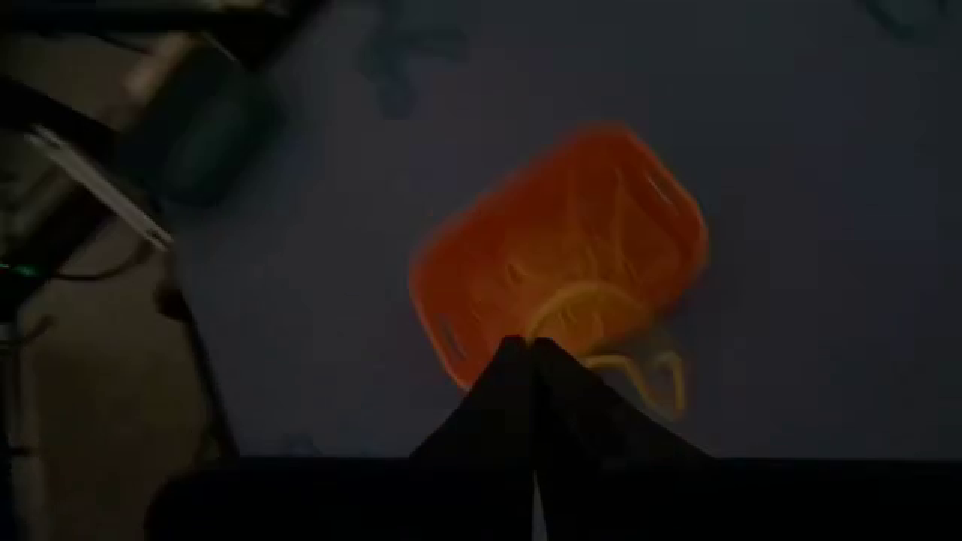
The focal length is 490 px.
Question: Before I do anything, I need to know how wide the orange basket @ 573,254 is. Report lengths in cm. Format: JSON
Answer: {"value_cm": 10.9}

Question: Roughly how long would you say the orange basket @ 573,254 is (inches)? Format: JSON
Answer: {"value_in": 6.2}

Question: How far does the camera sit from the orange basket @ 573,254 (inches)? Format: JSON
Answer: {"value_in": 11.9}

